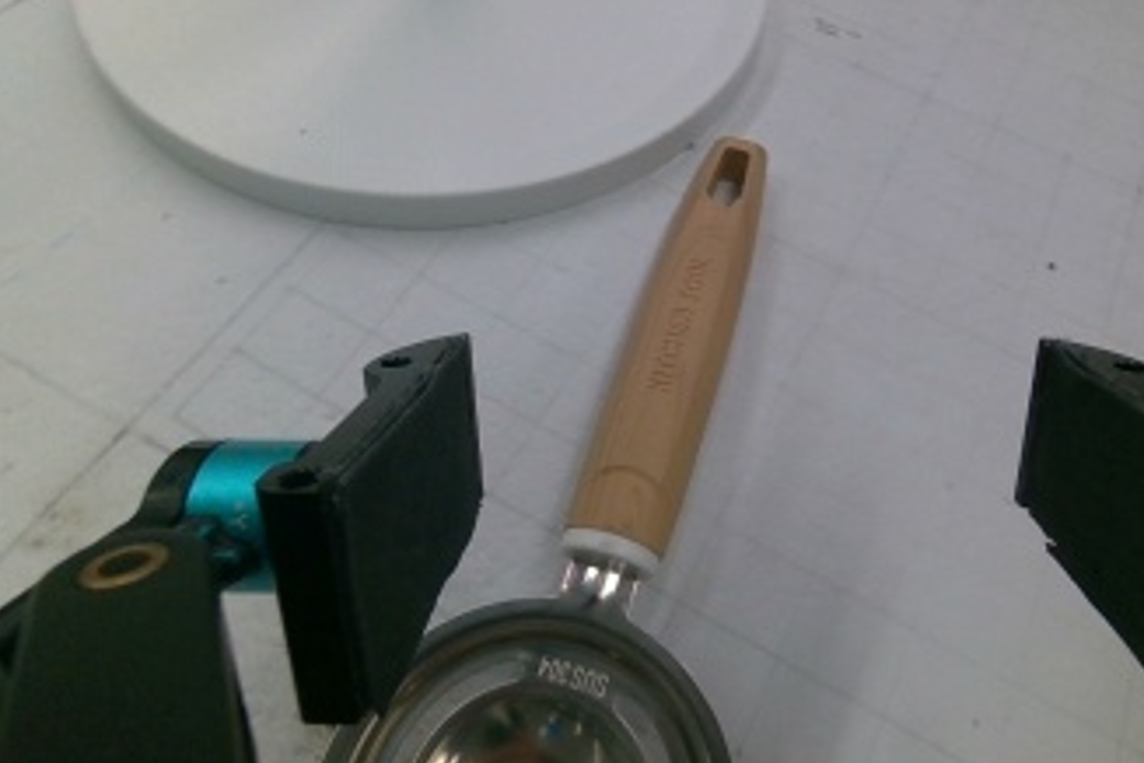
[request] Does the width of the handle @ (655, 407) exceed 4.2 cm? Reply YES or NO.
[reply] NO
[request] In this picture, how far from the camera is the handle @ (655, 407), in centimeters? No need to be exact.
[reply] 16
